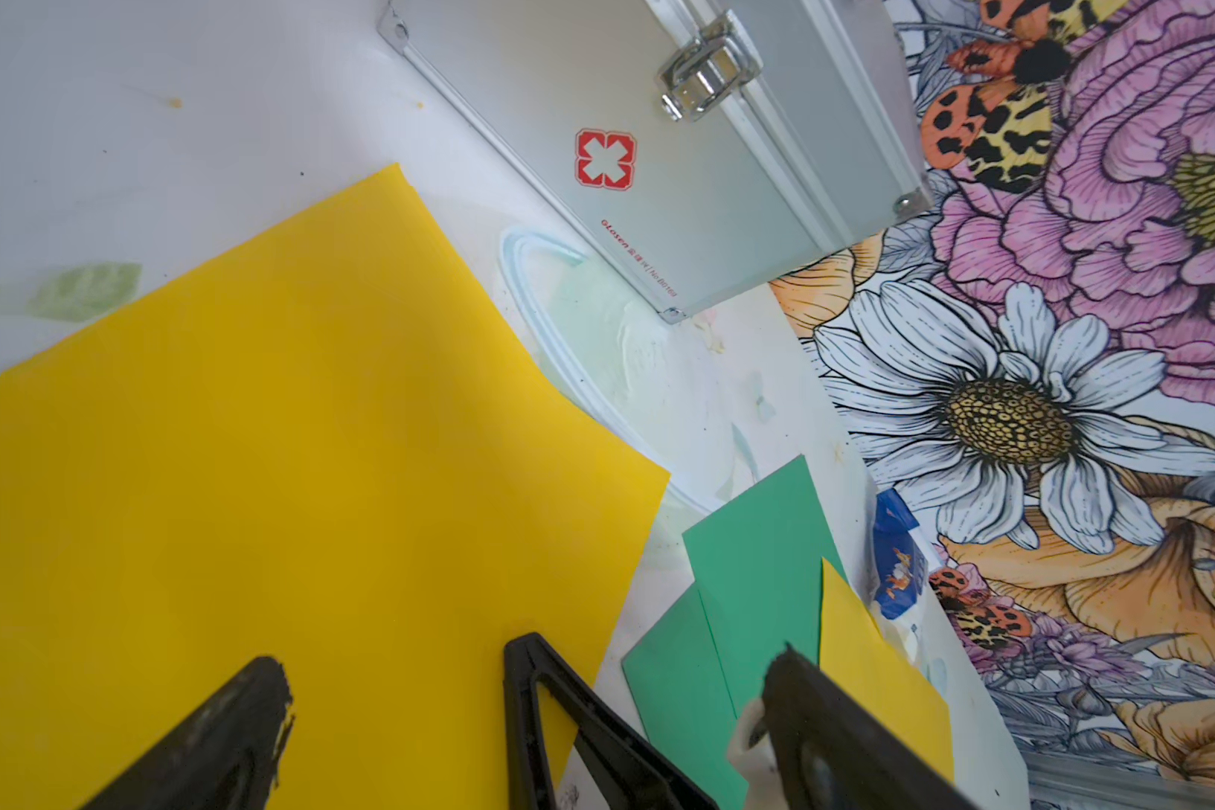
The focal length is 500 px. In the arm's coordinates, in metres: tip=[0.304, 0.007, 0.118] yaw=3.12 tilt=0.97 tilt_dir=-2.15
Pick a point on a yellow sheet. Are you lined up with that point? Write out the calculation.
Yellow sheet: pixel (297, 468)
Going straight down, the gripper lands at: (347, 637)
Offset right in the image ≈ -0.023 m
Offset up in the image ≈ 0.054 m
Image right, in the arm's axes = (cos(yaw), sin(yaw)) = (cos(3.12), sin(3.12)) = (-1.000, 0.022)
Image up, in the arm's axes = (-sin(yaw), cos(yaw)) = (-0.022, -1.000)
Move = offset right × image right + offset up × image up = -0.023 × (-1.000, 0.022) + 0.054 × (-0.022, -1.000) = (0.022, -0.055) m
Target = tip + move = (0.304, 0.007) + (0.022, -0.055) = (0.326, -0.048) m
Distance to move = √(0.022² + (-0.055)²) = 0.059 m
Lined up (within 0.02 m)? 0.059 ≥ 0.02, so no
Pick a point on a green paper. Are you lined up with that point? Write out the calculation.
Green paper: pixel (669, 667)
Going straight down, the gripper lands at: (347, 637)
Offset right in the image ≈ 0.186 m
Offset up in the image ≈ -0.027 m
Image right, in the arm's axes = (cos(yaw), sin(yaw)) = (cos(3.12), sin(3.12)) = (-1.000, 0.022)
Image up, in the arm's axes = (-sin(yaw), cos(yaw)) = (-0.022, -1.000)
Move = offset right × image right + offset up × image up = 0.186 × (-1.000, 0.022) + (-0.027) × (-0.022, -1.000) = (-0.185, 0.031) m
Target = tip + move = (0.304, 0.007) + (-0.185, 0.031) = (0.119, 0.038) m
Distance to move = √((-0.185)² + 0.031²) = 0.188 m
Lined up (within 0.02 m)? 0.188 ≥ 0.02, so no
